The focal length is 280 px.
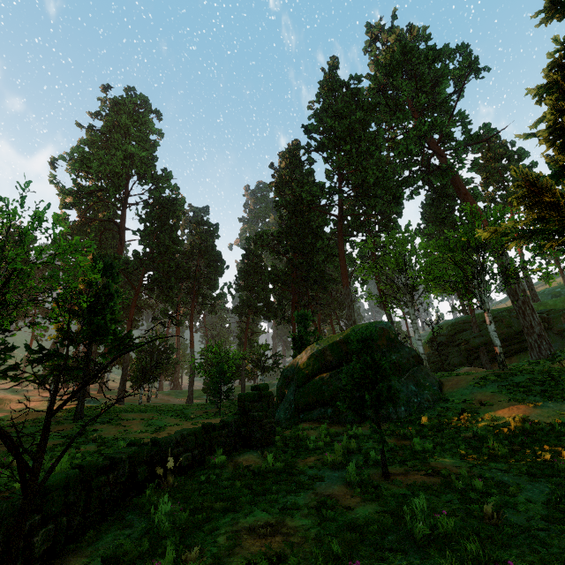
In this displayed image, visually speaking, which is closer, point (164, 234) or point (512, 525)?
point (512, 525)

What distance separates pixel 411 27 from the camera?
3947 centimetres

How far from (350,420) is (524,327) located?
23277mm

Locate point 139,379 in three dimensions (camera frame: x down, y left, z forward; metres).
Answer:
(11.47, 17.03, 33.53)

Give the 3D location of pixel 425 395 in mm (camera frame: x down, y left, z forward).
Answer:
(5518, -6936, 13742)

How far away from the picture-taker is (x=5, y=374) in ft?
49.6

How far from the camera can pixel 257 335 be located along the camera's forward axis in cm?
6594

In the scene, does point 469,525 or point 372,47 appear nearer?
point 469,525

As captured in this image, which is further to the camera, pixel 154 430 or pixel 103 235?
pixel 103 235

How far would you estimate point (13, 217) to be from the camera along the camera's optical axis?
27.0 ft

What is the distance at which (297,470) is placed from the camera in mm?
7500

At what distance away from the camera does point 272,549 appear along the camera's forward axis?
4074 mm

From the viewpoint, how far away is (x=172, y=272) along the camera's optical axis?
137 feet

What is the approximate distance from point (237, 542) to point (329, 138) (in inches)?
1545

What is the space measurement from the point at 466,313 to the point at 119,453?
202 feet

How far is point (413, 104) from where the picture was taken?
4009cm

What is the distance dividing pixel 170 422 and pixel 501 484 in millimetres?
17361

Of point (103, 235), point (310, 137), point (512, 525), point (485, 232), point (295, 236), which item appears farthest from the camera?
point (103, 235)

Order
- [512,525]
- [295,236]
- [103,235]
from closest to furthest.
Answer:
[512,525], [295,236], [103,235]

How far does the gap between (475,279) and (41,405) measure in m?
45.6

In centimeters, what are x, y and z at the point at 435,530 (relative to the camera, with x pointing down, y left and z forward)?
(348, -215, 396)

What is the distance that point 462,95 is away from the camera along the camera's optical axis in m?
41.0

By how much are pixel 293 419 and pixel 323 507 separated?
34.2 feet
